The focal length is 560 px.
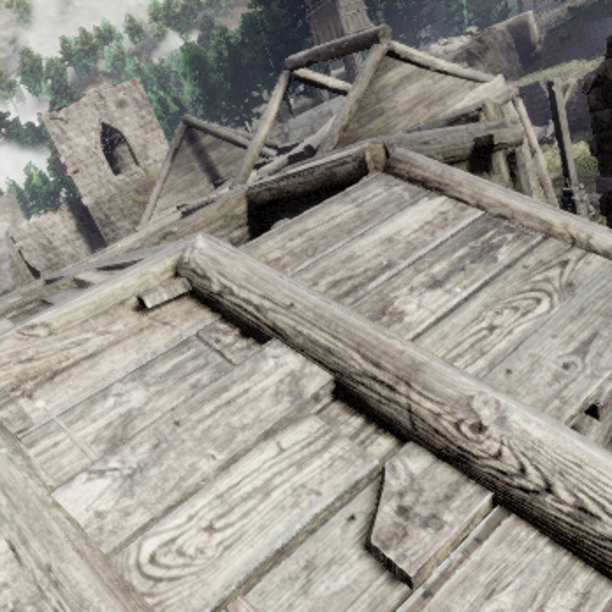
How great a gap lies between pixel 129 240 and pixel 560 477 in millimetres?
7712

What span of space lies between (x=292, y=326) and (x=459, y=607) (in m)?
1.98

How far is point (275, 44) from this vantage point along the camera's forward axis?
5751 centimetres

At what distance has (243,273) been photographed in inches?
163

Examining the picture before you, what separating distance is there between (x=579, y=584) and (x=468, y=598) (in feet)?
1.74

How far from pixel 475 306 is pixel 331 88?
18.6 meters

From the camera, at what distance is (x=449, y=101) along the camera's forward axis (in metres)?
18.2

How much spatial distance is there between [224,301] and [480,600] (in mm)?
2591

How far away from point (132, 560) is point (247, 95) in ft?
247

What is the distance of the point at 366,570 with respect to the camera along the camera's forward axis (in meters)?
2.68

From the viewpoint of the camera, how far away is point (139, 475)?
3.05 meters

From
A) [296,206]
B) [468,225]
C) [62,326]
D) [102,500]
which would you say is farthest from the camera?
[296,206]

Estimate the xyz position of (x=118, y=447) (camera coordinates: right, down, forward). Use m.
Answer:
(-1.11, 0.84, 3.20)

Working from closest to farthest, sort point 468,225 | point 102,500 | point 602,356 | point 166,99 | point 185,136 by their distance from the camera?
point 102,500, point 602,356, point 468,225, point 185,136, point 166,99

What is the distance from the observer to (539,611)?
2461mm

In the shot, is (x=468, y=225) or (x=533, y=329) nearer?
(x=533, y=329)

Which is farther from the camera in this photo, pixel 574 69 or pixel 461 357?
pixel 574 69

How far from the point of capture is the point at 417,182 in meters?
5.68

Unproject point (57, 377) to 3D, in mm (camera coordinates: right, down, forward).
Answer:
(-1725, 501, 3785)

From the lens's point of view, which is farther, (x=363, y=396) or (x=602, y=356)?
(x=602, y=356)

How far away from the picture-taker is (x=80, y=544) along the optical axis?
2.70m

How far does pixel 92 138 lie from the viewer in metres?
33.8

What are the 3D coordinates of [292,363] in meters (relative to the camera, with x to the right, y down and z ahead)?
(-0.09, 0.39, 3.66)
